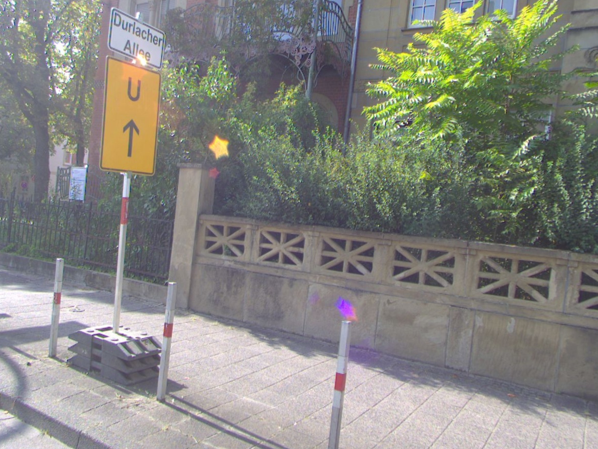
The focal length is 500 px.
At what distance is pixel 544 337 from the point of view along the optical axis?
17.3 ft

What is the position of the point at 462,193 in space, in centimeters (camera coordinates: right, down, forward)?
(189, -35, 606)

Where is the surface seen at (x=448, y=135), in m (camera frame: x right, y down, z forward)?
(1.80, -1.04, 6.31)

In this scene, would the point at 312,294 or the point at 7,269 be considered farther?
the point at 7,269

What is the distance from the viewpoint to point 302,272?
256 inches

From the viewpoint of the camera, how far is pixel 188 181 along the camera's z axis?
7322mm

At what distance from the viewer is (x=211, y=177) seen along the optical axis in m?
7.43

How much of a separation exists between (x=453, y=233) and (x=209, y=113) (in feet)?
12.3

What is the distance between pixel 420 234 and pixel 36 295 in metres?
5.52

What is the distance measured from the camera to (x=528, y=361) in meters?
5.30

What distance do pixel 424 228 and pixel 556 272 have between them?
140cm

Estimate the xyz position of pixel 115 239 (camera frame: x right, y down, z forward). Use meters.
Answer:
(-3.31, 0.25, 8.85)

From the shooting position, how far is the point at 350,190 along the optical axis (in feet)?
21.0

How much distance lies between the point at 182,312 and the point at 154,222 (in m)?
1.66

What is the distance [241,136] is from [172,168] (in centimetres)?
114

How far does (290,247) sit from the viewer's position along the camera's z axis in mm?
6623

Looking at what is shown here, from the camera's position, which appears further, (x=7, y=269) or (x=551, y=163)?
(x=7, y=269)

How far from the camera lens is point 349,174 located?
6.47 meters

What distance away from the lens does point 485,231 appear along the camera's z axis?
6.34m

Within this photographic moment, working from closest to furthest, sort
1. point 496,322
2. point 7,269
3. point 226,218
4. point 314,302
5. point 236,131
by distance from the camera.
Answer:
point 496,322
point 314,302
point 226,218
point 236,131
point 7,269

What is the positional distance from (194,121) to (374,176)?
298 centimetres

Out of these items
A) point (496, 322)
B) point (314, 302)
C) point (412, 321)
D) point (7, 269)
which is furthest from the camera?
point (7, 269)

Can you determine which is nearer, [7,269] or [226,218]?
[226,218]
